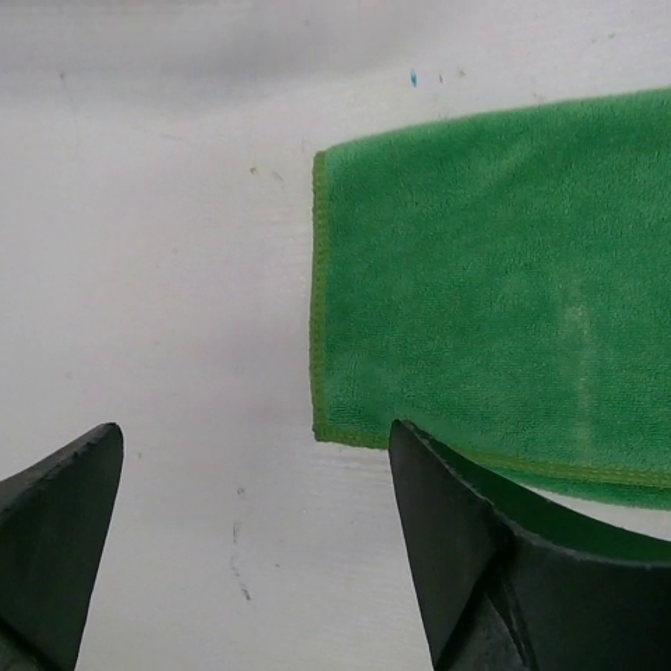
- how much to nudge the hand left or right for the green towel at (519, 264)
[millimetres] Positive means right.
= 97
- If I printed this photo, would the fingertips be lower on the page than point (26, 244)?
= yes
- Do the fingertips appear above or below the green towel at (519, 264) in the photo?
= below
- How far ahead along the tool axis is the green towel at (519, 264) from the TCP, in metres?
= 0.078
